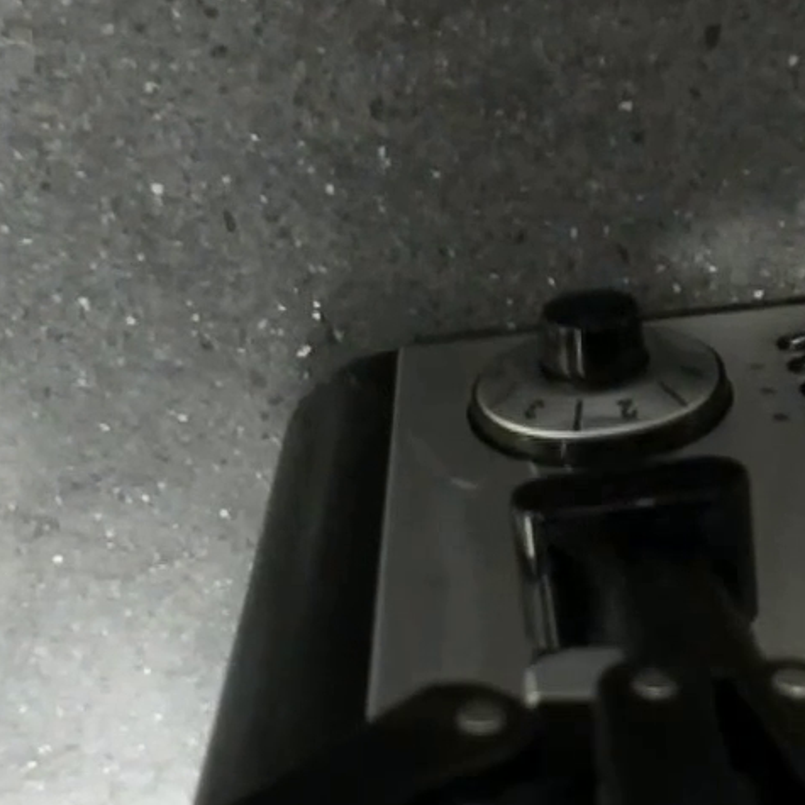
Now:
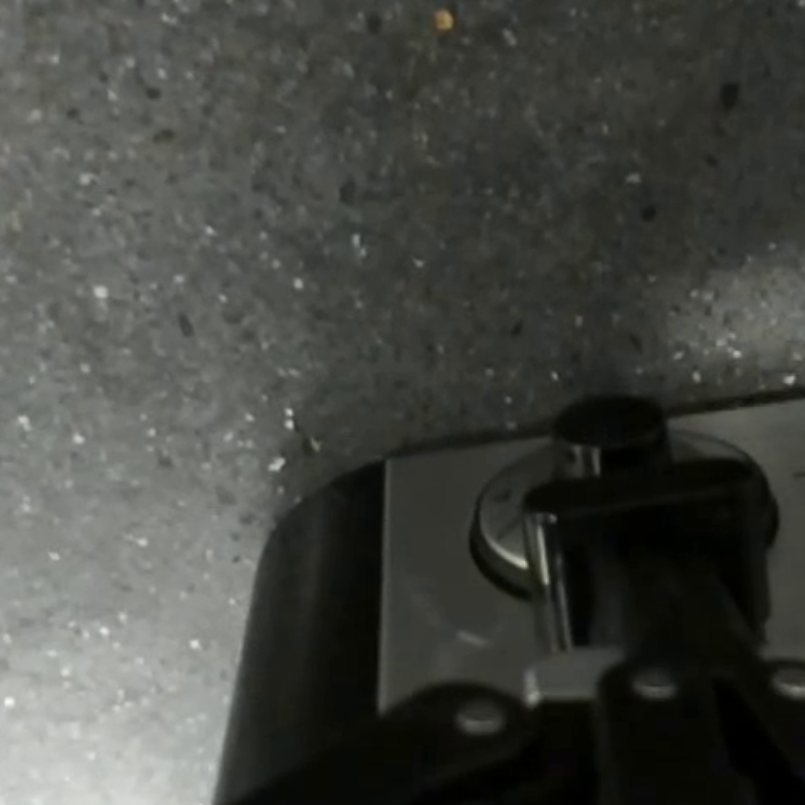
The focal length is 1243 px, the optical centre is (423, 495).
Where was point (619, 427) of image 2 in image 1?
[599, 318]
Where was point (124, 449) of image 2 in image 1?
[171, 332]
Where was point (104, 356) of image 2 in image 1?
[157, 247]
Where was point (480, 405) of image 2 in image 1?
[484, 305]
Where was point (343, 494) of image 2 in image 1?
[359, 382]
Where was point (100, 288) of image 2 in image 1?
[157, 186]
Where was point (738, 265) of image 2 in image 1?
[715, 187]
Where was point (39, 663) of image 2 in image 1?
[86, 524]
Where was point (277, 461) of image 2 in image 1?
[304, 349]
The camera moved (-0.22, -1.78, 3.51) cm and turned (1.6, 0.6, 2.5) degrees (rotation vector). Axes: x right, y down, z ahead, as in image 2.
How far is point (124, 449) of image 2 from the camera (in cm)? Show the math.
Same point in image 1: (171, 332)
Lens distortion: small
Corrected for the turn = (171, 332) rotated by (-1.6, -0.6, -2.5) degrees = (152, 378)
Shift in y = 378 - 449 = -71 px
Pixels from centre = 378 - 495 = -117 px
Depth = (focal length * move down - pixels from centre * move ahead) / shift = (1243 * (-1.78) - (-117) * 3.51) / (-71) = (-2212.54 - (-410.67)) / (-71) = -1801.87 / (-71) = 25.4 cm
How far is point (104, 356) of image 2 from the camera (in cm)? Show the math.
Same point in image 1: (157, 247)
Lens distortion: small
Corrected for the turn = (157, 247) rotated by (-1.6, -0.6, -2.5) degrees = (135, 294)
Shift in y = 294 - 356 = -62 px
Pixels from centre = 294 - 495 = -201 px
Depth = (focal length * move down - pixels from centre * move ahead) / shift = (1243 * (-1.78) - (-201) * 3.51) / (-62) = (-2212.54 - (-705.51)) / (-62) = -1507.03 / (-62) = 24.3 cm
